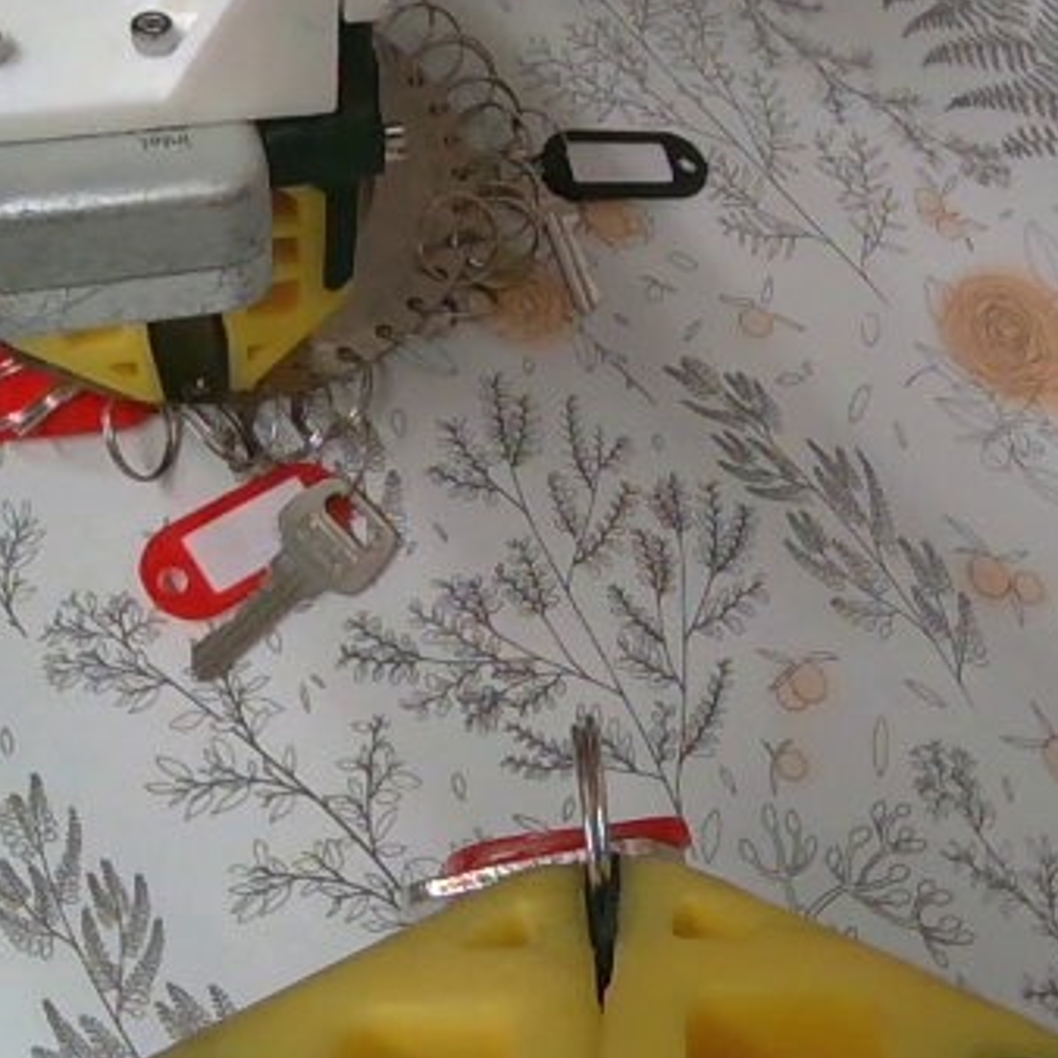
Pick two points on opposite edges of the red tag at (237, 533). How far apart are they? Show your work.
True size ≈ 2.1 cm
Endpoints: (218, 498), (261, 577)
Size in the image = √((261 − 218)² + (577 − 498)²) = 90 px
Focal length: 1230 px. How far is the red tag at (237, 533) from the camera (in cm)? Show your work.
Depth = focal length × true size / size in the image = 1230 × 2.1 / 90 = 28.7 cm
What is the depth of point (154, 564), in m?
0.264
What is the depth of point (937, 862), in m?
0.275
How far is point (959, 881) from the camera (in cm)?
27.4
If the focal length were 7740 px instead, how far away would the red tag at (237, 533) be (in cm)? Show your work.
Depth = focal length × true size / size in the image = 7740 × 2.1 / 90 = 180.6 cm
